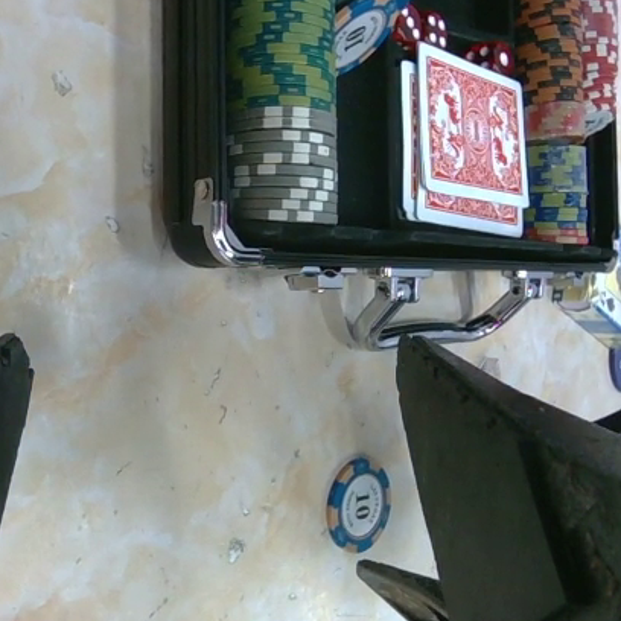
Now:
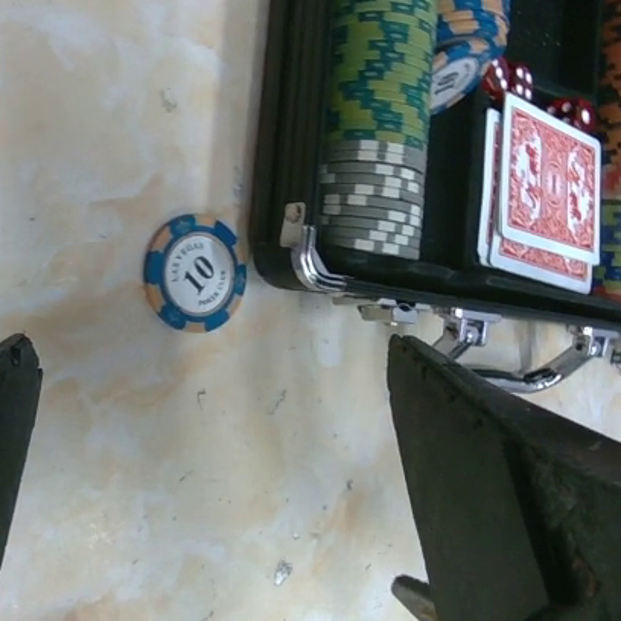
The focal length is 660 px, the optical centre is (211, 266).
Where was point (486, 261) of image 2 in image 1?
[413, 216]
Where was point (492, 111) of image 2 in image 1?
[406, 63]
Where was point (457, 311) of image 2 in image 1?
[386, 270]
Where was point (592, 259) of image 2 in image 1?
[522, 202]
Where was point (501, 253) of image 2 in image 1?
[427, 206]
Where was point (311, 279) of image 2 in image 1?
[226, 256]
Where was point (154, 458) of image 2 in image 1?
[87, 455]
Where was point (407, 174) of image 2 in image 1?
[315, 137]
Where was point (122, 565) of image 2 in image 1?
[65, 566]
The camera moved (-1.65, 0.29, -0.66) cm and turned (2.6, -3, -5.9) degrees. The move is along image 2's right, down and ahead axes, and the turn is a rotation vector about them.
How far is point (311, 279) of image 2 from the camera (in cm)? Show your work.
In image 1: (226, 256)
Lens distortion: small
Without the rotation = (226, 256) rotated by (-2.6, 3, 5.9) degrees = (260, 289)
Shift in x = 260 - 311 = -51 px
Pixels from centre = 260 - 211 = 49 px
Depth = (focal length · move right - pixels from centre · move ahead) / shift = (660 · (-1.65) - 49 · (-0.66)) / (-51) = (-1089 - (-32.34)) / (-51) = -1056.66 / (-51) = 20.7 cm
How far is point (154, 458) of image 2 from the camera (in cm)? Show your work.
In image 1: (87, 455)
Lens distortion: small
Without the rotation = (87, 455) rotated by (-2.6, 3, 5.9) degrees = (101, 474)
Shift in x = 101 - 154 = -53 px
Pixels from centre = 101 - 211 = -110 px
Depth = (focal length · move right - pixels from centre · move ahead) / shift = (660 · (-1.65) - (-110) · (-0.66)) / (-53) = (-1089 - 72.6) / (-53) = -1161.6 / (-53) = 21.9 cm
